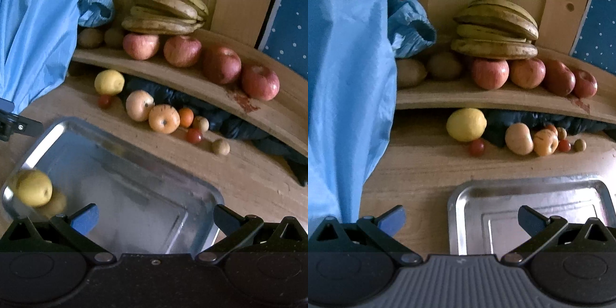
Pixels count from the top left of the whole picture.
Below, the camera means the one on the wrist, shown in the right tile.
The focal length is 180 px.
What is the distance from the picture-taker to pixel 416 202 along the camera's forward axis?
8.99 inches

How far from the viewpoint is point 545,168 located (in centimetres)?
27.7

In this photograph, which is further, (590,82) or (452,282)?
(590,82)

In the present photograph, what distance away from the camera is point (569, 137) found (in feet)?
1.072

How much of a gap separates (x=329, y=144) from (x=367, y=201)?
4.08 inches

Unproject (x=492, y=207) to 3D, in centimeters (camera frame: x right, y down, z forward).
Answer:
(4.2, 7.4, 23.0)

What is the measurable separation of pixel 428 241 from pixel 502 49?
0.909 ft

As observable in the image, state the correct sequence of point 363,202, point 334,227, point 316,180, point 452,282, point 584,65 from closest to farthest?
point 452,282, point 334,227, point 316,180, point 363,202, point 584,65

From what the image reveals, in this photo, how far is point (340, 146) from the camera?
0.169 meters

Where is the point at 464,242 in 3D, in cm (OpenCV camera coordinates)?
(0.4, 11.0, 19.9)

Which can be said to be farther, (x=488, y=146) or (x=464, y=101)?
(x=488, y=146)

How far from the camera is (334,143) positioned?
165mm

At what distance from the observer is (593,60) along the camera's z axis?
0.286 metres

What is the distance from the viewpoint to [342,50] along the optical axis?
0.452ft

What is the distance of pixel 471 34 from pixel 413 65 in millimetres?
102

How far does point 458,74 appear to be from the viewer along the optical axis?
27.2 cm

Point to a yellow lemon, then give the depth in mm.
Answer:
(466, 124), 259 mm

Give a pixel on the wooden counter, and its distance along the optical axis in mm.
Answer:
(422,170), 258 mm

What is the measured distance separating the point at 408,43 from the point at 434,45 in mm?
51
